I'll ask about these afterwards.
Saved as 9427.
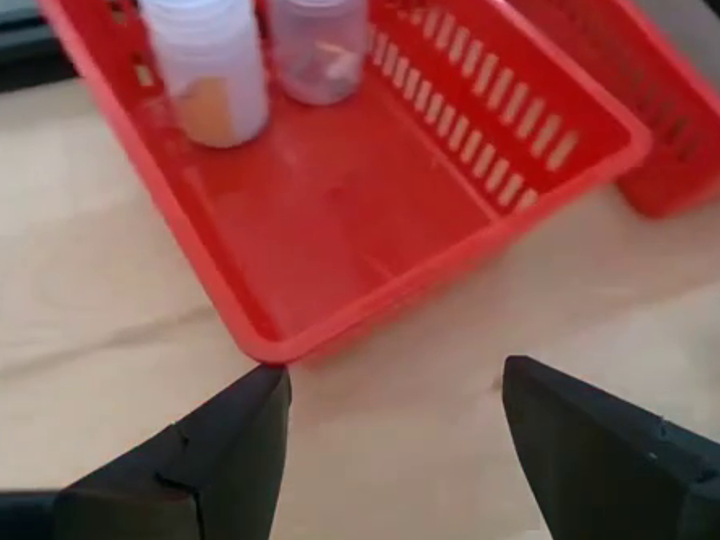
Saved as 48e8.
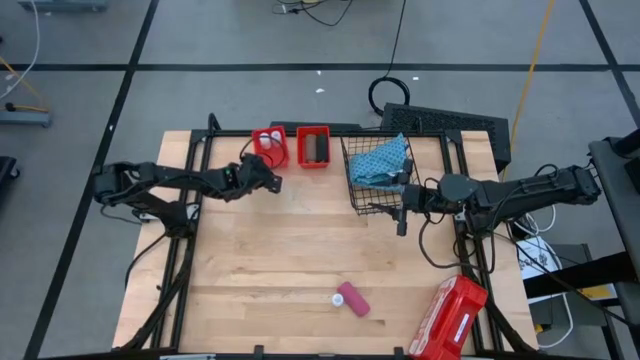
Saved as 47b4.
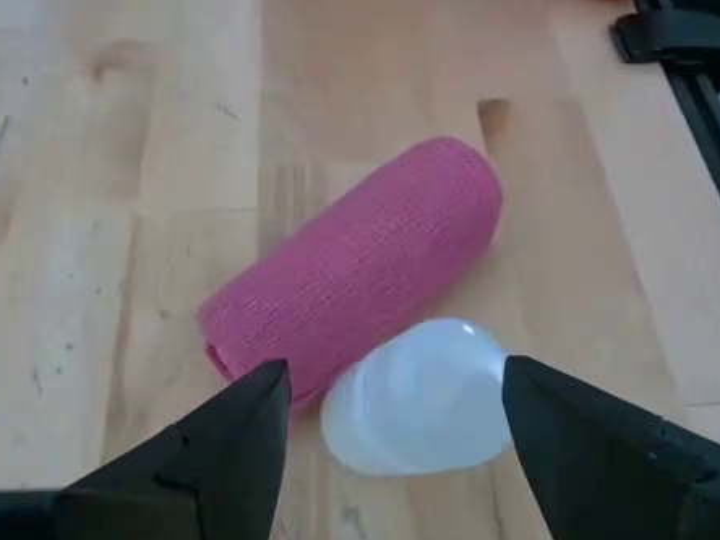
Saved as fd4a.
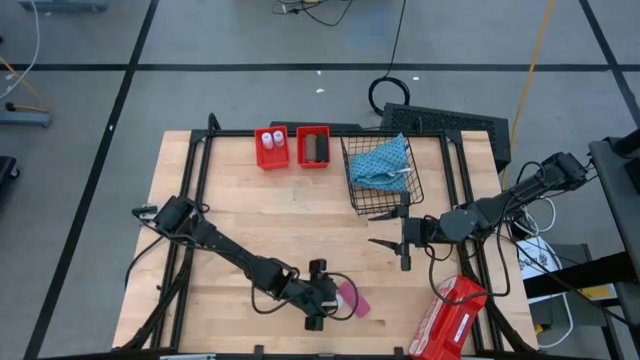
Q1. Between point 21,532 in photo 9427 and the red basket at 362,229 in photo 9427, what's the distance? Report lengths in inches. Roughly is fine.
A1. 6

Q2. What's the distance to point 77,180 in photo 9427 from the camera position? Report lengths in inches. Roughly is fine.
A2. 7

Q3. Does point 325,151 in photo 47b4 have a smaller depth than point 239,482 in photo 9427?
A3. No

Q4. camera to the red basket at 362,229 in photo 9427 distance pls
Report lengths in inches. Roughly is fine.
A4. 7

